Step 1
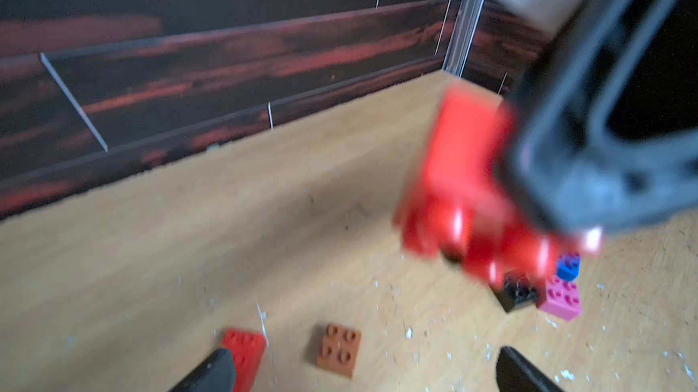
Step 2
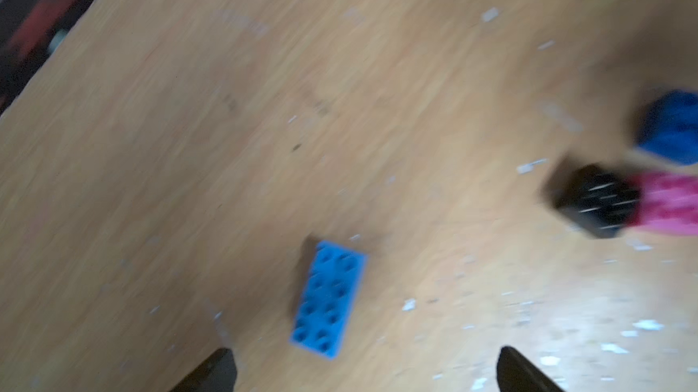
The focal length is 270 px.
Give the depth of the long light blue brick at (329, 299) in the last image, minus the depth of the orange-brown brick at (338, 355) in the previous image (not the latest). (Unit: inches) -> -2.1
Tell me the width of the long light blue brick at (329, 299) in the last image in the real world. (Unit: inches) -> 1.3
